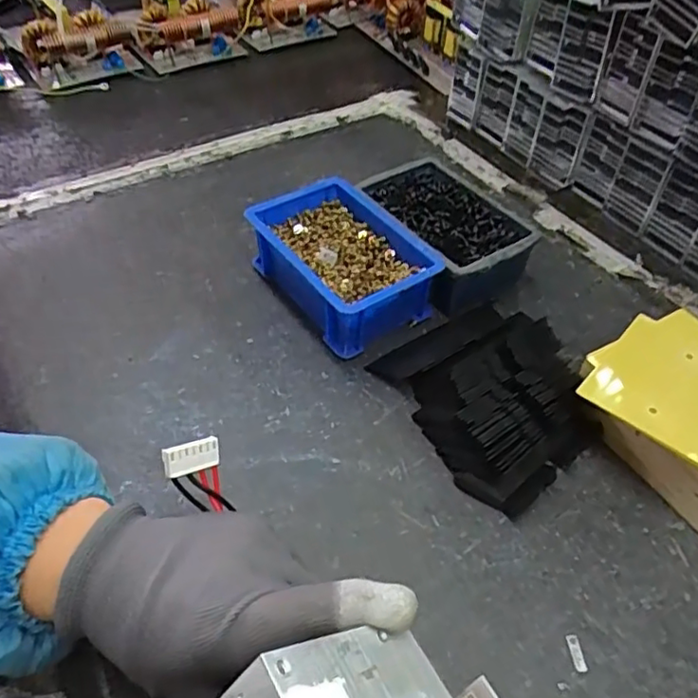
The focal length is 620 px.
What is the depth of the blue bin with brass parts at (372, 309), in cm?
49.8
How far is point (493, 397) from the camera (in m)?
0.42
